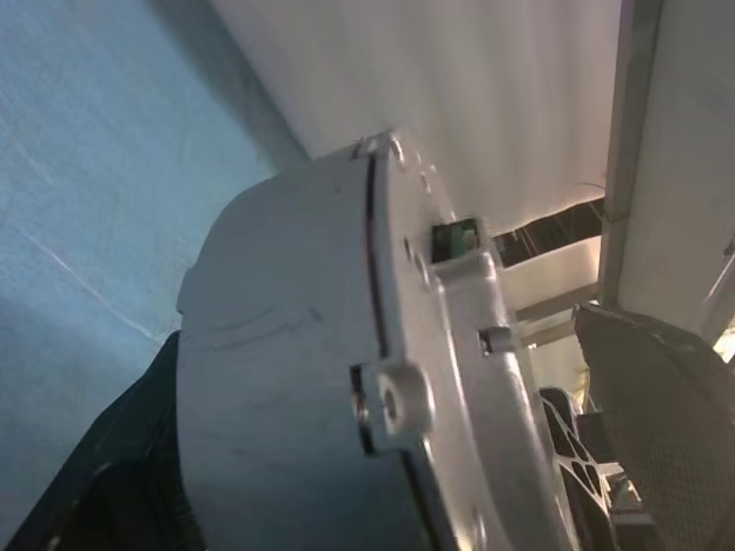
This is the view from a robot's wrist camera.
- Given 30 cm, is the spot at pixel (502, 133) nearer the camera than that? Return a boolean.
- False
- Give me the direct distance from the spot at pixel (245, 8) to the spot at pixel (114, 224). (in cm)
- ~35.3 cm
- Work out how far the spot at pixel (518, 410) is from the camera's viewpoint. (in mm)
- ~65 mm
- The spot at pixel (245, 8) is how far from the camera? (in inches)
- ~18.1 in
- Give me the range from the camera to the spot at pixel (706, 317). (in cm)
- ~56.9 cm
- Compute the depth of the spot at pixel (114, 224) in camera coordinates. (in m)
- ~0.206 m
